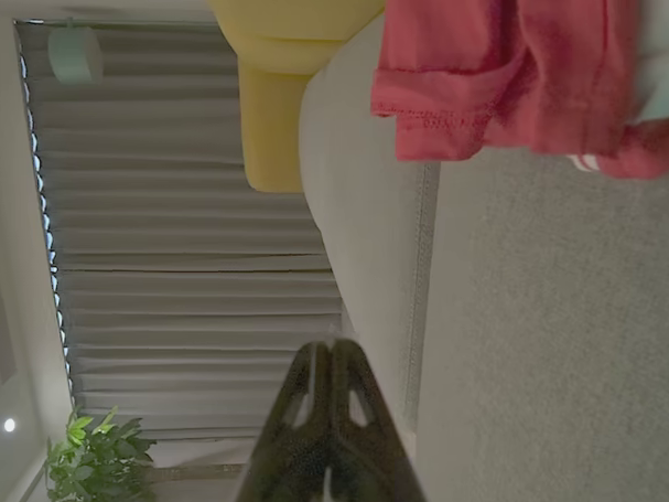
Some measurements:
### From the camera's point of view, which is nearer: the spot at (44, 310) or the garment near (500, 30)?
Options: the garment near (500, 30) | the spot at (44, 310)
the garment near (500, 30)

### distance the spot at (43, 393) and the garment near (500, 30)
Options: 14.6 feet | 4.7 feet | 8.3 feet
14.6 feet

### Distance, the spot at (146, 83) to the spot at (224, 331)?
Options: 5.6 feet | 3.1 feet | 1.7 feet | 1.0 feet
5.6 feet

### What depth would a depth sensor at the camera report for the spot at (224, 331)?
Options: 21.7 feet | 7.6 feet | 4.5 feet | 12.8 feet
12.8 feet

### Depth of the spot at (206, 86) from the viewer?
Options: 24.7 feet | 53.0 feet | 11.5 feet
11.5 feet

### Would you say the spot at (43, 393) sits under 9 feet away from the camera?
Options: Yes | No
No

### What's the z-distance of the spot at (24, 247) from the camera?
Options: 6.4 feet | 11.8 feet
11.8 feet

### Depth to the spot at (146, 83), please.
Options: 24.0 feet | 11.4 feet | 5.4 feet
11.4 feet

